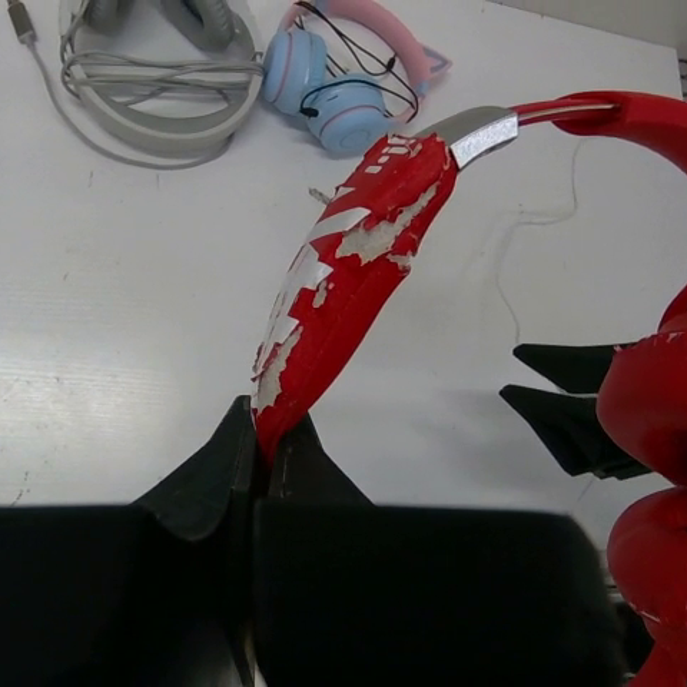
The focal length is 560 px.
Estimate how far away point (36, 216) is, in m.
0.528
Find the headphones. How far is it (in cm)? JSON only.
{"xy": [106, 82], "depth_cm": 55.6}
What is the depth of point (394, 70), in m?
0.665
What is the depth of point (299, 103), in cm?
55.8
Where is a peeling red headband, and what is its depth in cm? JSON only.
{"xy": [355, 256], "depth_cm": 10.2}
